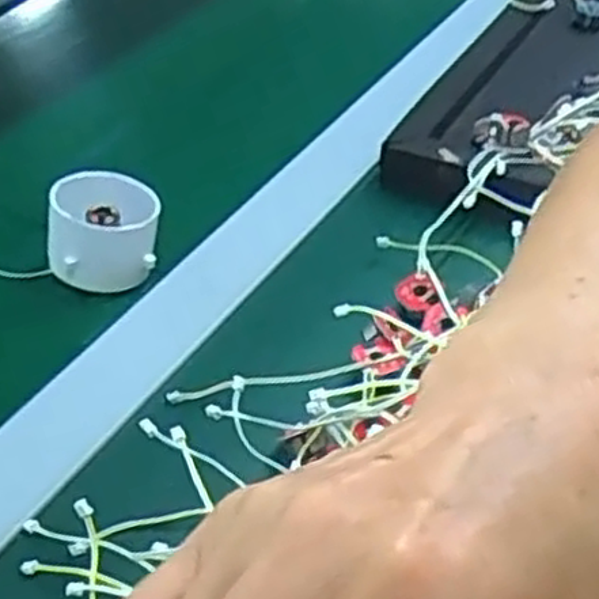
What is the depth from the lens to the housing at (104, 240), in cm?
43.8
